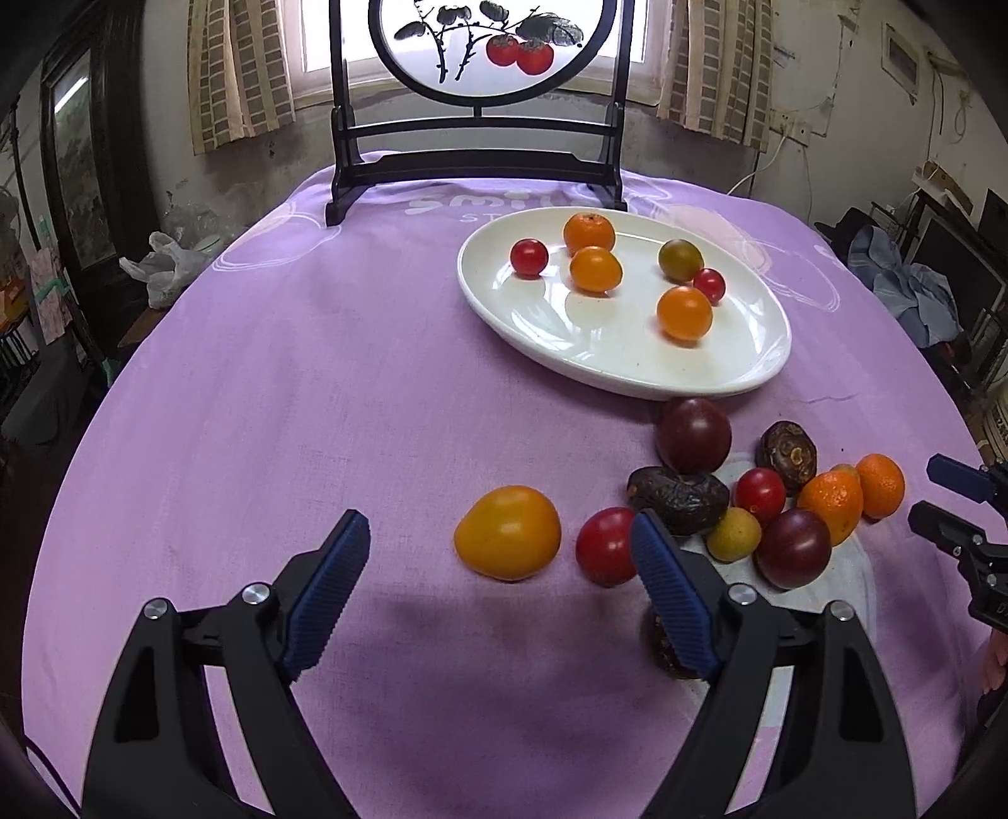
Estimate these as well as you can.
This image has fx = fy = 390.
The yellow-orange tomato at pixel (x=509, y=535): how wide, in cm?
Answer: 3.7 cm
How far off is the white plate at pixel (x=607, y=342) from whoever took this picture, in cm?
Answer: 24.2 cm
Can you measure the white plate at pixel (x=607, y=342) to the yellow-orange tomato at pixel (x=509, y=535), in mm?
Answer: 155 mm
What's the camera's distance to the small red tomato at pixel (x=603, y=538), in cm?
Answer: 14.0 cm
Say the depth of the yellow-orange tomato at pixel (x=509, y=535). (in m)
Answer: 0.136 m
